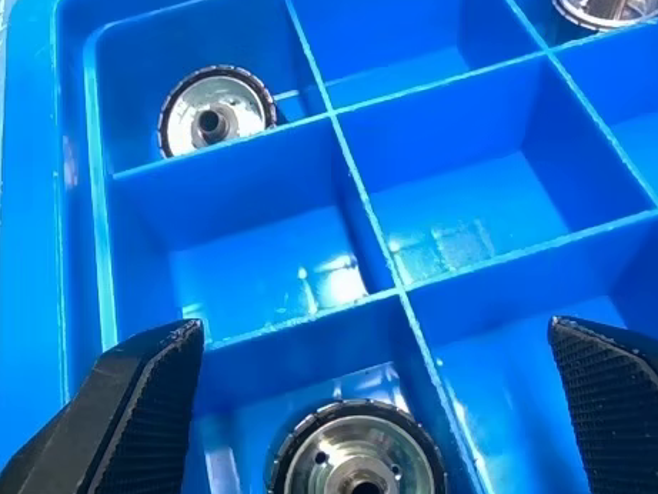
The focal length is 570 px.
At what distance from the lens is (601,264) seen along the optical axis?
0.127 metres

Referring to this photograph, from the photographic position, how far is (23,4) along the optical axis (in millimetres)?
151

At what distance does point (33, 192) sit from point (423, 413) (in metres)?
0.097

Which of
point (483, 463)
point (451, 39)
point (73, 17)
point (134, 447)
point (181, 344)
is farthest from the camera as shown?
point (451, 39)

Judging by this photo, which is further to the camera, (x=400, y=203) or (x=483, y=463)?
(x=400, y=203)

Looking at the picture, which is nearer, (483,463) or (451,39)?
(483,463)

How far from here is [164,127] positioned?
15.6 cm

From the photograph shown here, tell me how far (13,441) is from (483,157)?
0.135m

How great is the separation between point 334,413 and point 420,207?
7.3 cm

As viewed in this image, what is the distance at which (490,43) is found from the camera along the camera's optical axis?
0.553ft

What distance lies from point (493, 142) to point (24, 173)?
12.0cm

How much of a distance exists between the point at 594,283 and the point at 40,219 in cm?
12.5

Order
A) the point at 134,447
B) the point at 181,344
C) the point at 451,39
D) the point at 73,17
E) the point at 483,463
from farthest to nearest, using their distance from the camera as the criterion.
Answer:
1. the point at 451,39
2. the point at 73,17
3. the point at 483,463
4. the point at 181,344
5. the point at 134,447

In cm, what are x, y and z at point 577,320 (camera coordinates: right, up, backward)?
(4.3, -1.3, -9.9)

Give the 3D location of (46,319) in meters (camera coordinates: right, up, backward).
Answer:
(-0.054, -0.014, -0.106)

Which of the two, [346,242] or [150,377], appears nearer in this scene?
[150,377]

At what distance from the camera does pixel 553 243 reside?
0.376ft

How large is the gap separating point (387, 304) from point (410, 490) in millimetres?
36

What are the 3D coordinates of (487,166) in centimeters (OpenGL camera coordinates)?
(4.6, 2.3, -16.6)

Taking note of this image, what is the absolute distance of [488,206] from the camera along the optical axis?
15.9 centimetres

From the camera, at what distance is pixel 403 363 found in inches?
4.89

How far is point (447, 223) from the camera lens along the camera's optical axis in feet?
0.519

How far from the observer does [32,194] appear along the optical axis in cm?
12.2
